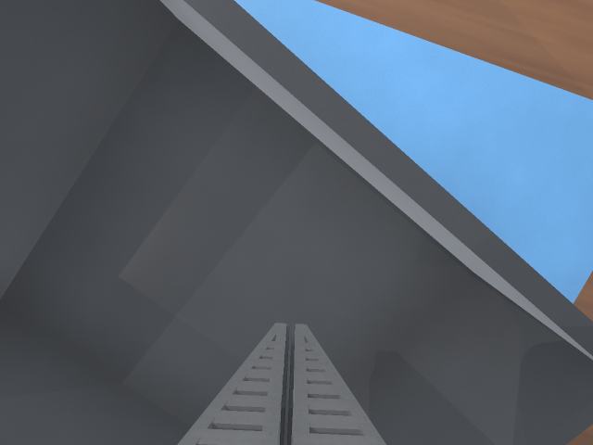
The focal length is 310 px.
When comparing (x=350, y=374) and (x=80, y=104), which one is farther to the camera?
(x=350, y=374)

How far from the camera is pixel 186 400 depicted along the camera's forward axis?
17.1 cm

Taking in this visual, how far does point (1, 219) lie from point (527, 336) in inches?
7.69

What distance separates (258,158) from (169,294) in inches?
3.20

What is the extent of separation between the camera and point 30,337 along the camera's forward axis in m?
0.156

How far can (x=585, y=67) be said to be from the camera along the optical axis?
13.2 cm

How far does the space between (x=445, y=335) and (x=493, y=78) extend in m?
0.114

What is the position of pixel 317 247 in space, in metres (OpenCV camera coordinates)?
(0.010, 0.012, 0.149)

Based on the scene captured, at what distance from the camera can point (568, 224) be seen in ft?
0.486

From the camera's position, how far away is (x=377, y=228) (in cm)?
14.6

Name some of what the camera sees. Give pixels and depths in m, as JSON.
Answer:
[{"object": "bin", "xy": [242, 239], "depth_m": 0.148}]

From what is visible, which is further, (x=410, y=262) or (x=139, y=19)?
(x=410, y=262)

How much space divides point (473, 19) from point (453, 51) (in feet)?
0.046

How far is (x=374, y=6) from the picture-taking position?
5.00 inches

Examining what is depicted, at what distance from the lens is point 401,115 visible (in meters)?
0.137

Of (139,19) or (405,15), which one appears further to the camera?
(405,15)

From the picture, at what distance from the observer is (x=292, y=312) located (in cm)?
15.8

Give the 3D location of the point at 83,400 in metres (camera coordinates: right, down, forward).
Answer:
(-0.102, 0.085, 0.150)
